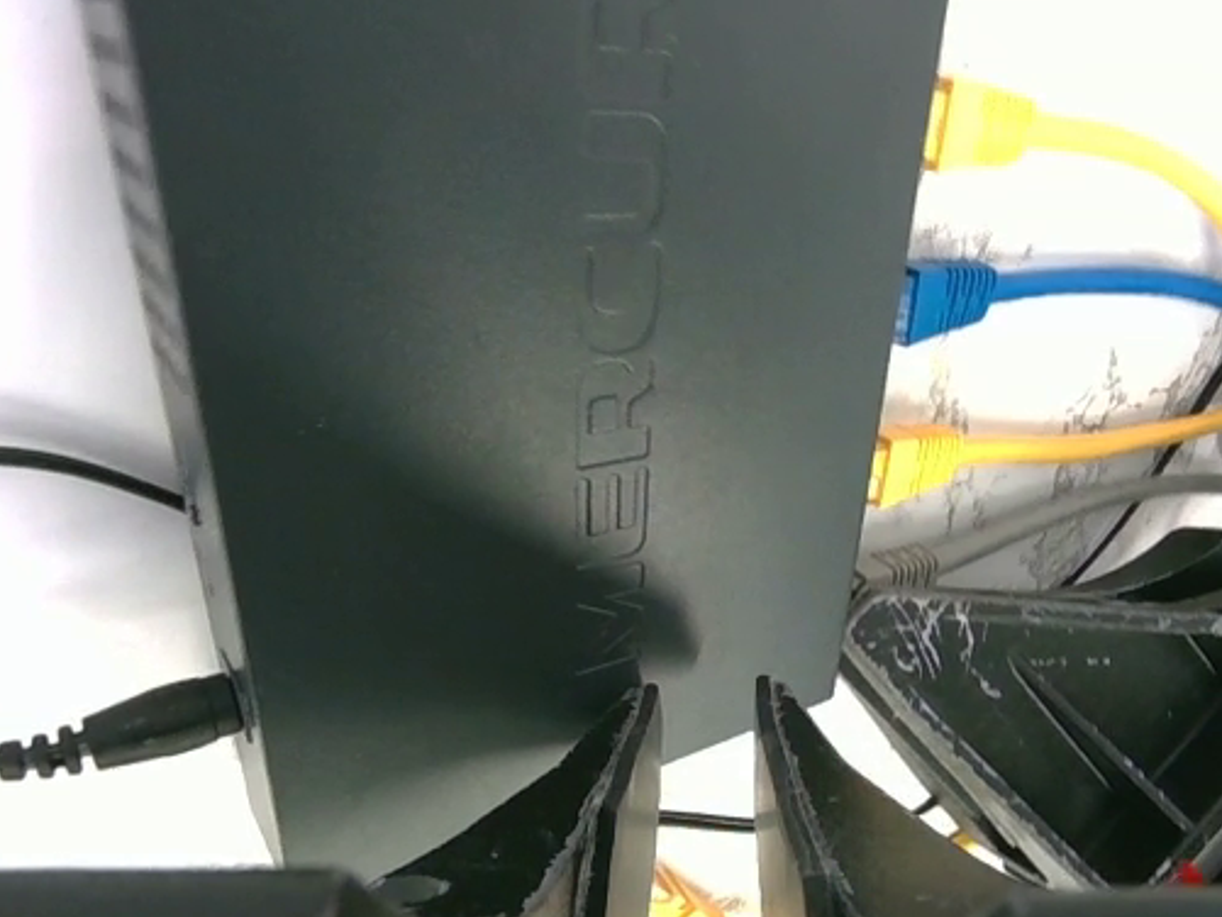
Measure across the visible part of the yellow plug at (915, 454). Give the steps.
Physical size ~ 1.3 cm
Opposite edges: (915, 425), (915, 496)
Size in pixels = 496 - 425 = 71 px
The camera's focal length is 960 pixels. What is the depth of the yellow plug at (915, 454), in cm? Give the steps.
Distance = focal length * physical size / size in pixels = 960 * 1.3 / 71 = 17.6 cm
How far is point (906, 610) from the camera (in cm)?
17.9
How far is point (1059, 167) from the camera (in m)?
0.19
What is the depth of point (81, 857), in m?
0.14
